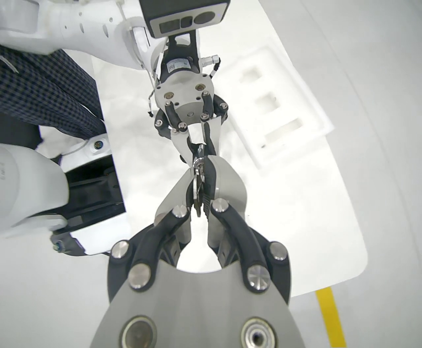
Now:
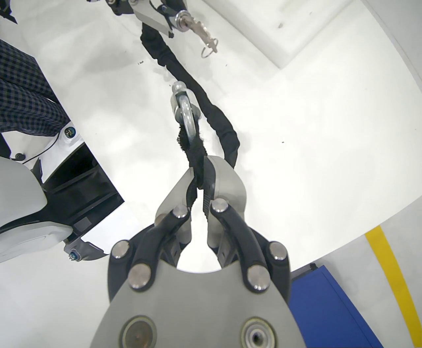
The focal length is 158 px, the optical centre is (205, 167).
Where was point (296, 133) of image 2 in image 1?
[257, 213]
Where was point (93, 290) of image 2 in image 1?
[53, 283]
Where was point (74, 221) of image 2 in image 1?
[70, 217]
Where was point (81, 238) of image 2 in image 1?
[71, 233]
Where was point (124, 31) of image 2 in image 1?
hidden
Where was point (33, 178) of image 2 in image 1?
[64, 181]
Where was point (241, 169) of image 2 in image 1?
hidden
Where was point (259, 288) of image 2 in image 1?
on the gripper
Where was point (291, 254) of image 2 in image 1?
hidden
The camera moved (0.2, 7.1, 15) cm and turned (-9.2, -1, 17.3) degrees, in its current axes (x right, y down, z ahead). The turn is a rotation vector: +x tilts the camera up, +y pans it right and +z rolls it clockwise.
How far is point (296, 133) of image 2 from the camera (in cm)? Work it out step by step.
Match in image 1: (257, 213)
Lens distortion: small
Corrected for the turn = (257, 213) rotated by (9.2, 1, -17.3) degrees = (266, 170)
Parallax in y = 170 - 133 = 37 px
Pixels from centre = 170 - 167 = 3 px
Depth = (focal length × move down - pixels from centre × move ahead) / parallax = (158 × 7.1 - 3 × 15) / 37 = (1121.8 - 45) / 37 = 1076.8 / 37 = 29.1 cm
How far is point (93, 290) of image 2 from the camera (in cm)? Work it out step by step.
Match in image 1: (53, 283)
Lens distortion: too large to triangulate
Depth ≈ 119.1 cm
